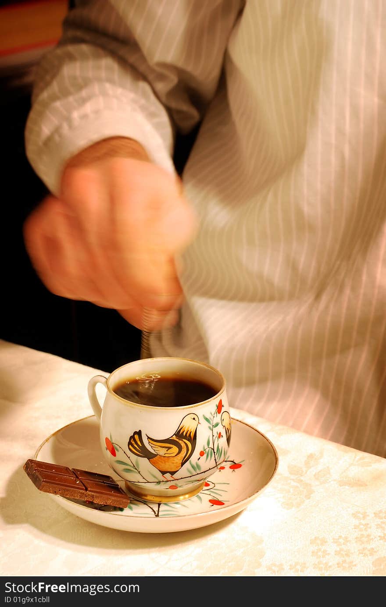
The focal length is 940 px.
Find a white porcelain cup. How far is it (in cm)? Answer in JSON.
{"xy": [163, 431], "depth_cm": 50.5}
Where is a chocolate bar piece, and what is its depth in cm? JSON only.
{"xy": [75, 484], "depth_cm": 50.1}
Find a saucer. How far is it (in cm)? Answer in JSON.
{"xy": [172, 515], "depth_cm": 50.9}
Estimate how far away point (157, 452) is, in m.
0.51
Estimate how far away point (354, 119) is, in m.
0.69
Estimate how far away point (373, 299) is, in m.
0.69
